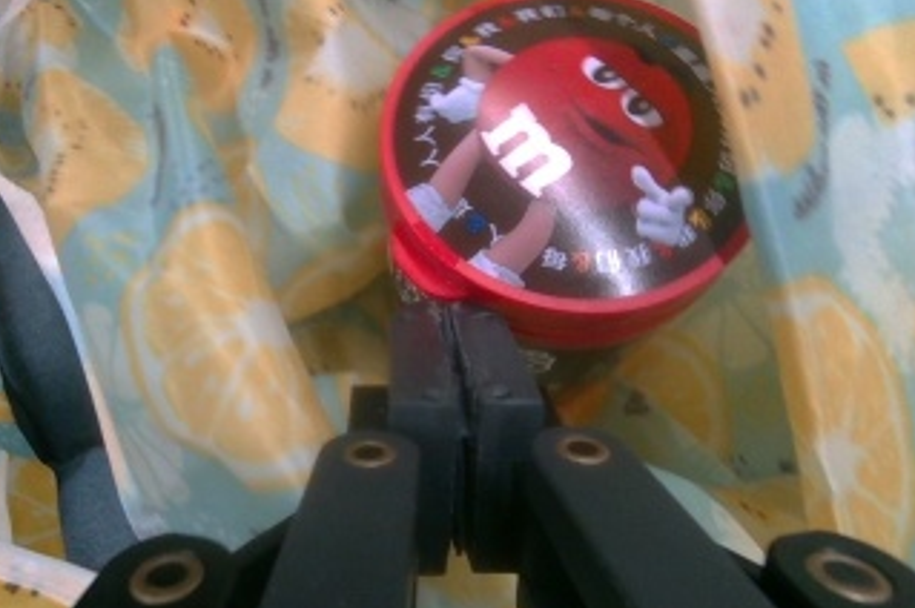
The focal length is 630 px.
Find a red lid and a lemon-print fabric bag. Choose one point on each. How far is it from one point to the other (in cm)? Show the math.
Red lid: at (563, 190), depth ~ 9.8 cm
Lemon-print fabric bag: at (199, 319), depth ~ 10.9 cm
Offset in the image plane ~ 6.4 cm
Depth offset = 10.9 - 9.8 = 1.1 cm
Total distance = sqrt(offset in the image plane**2 + depth offset**2) = sqrt(6.4**2 + 1.1**2) = 6.5 cm
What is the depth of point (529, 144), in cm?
10.1
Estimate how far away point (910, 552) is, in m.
0.09
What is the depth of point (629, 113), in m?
0.10
